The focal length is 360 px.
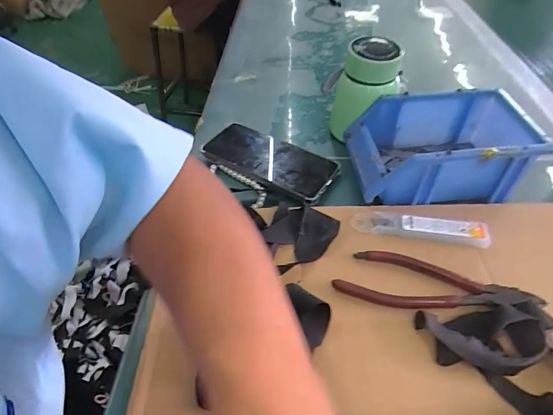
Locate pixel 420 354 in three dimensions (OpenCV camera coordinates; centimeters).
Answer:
(11.2, 11.4, 27.9)

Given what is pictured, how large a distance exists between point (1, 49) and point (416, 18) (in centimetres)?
98.8

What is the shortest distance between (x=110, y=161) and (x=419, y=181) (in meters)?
0.296

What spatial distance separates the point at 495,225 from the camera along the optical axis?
0.359m

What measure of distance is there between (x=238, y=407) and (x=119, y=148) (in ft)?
0.404

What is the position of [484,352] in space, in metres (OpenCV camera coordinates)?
(0.152, 0.106, 0.264)

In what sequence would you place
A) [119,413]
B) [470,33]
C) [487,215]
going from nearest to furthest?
[119,413]
[487,215]
[470,33]

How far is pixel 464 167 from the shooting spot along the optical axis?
1.181ft

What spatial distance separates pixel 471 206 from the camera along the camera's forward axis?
383 millimetres

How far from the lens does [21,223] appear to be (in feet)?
0.539

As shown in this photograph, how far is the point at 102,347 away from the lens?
101.1 centimetres

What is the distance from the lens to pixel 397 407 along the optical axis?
253mm

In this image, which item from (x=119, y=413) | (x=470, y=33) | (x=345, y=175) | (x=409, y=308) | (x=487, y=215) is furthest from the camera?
(x=470, y=33)

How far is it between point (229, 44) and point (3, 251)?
0.728 meters

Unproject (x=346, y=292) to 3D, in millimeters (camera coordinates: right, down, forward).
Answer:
(61, 74, 311)

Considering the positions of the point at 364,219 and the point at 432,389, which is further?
the point at 364,219

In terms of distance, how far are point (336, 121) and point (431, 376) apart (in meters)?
0.338

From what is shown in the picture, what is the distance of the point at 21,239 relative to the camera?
16.7cm

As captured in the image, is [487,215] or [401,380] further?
[487,215]

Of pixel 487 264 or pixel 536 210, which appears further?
pixel 536 210

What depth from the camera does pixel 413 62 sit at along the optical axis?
996mm

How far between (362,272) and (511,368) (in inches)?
5.00

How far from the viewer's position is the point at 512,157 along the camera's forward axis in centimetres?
35.2
